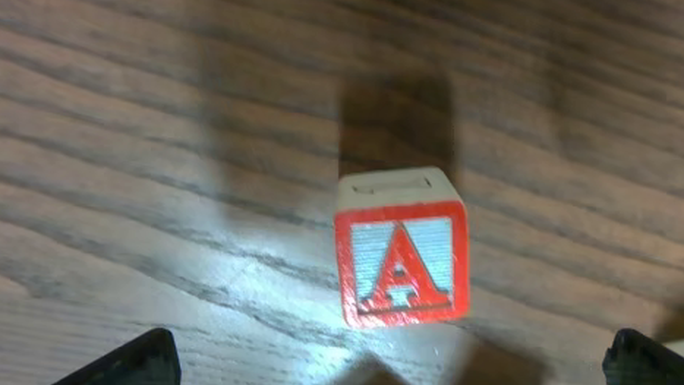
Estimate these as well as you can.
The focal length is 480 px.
### Checking: how far is the surface at (63, 92) from my camera right now (centimetres)?
13.0

### Has the surface at (242, 183) got more than 8 cm of space between it and the camera? True or false?
True.

### Need to know if the surface at (372, 199) is further from the camera than the surface at (230, 321). True or false?
False.

### Depth reading at the surface at (226, 253) (centimetres)?
14.1

### Distance of the surface at (658, 253) from the lens (centimetres)?
13.7

### Looking at this photo, what's the depth of the surface at (221, 135) (centimetres)?
13.1

